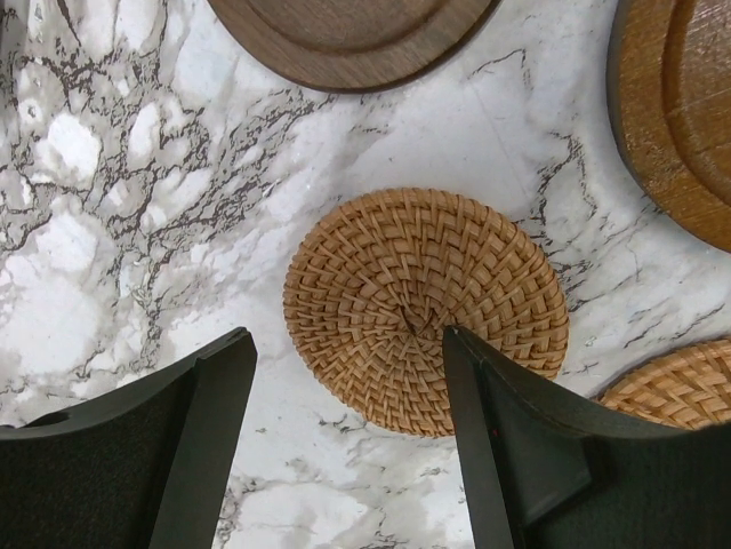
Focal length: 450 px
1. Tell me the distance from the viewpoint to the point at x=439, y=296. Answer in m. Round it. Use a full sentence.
The depth of the point at x=439, y=296 is 0.14 m.
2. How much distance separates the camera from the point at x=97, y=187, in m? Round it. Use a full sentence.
The range from the camera to the point at x=97, y=187 is 0.17 m.
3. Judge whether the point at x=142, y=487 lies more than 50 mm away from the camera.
yes
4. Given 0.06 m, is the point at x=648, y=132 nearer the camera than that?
no
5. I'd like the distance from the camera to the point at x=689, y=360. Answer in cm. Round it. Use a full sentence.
From the viewpoint of this photo, the point at x=689, y=360 is 14 cm away.
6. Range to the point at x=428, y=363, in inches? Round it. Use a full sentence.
The z-distance from the camera to the point at x=428, y=363 is 6 in.
